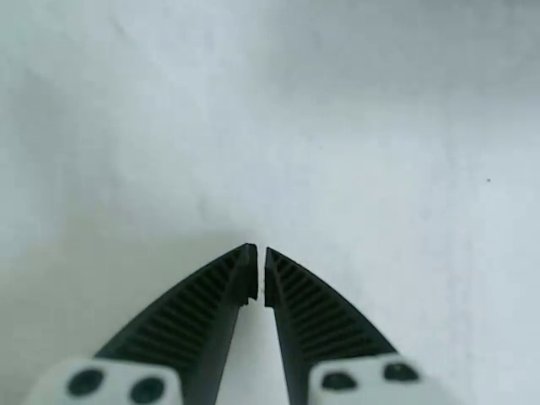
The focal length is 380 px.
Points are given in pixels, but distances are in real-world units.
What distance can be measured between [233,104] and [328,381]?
9.9 centimetres

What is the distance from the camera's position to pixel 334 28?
14.1 cm

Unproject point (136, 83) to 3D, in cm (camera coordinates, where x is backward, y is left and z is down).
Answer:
(-13.9, 5.2, -4.3)

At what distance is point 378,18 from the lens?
141 mm

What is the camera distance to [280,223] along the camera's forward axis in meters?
0.135

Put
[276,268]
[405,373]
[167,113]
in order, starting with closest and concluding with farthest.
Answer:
1. [405,373]
2. [276,268]
3. [167,113]

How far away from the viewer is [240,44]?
0.460 feet

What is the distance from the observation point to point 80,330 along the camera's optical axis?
0.132 m

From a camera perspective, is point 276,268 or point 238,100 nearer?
point 276,268

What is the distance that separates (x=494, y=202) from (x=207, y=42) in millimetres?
118

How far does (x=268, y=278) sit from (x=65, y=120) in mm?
93

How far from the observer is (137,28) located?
0.141m

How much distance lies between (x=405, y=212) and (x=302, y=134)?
0.151 feet

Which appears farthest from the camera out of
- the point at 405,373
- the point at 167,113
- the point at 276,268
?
the point at 167,113

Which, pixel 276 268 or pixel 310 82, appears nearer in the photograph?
pixel 276 268

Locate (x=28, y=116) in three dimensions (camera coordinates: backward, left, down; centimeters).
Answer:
(-13.8, 9.1, -3.1)

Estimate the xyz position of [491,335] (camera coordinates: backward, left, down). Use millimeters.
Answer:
(-132, -73, 46)

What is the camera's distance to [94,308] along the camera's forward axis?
5.22 inches

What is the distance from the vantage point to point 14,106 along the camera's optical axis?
138 millimetres

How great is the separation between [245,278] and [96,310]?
0.057 meters

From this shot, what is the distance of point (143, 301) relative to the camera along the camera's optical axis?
13.3 cm

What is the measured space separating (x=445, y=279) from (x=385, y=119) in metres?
0.060
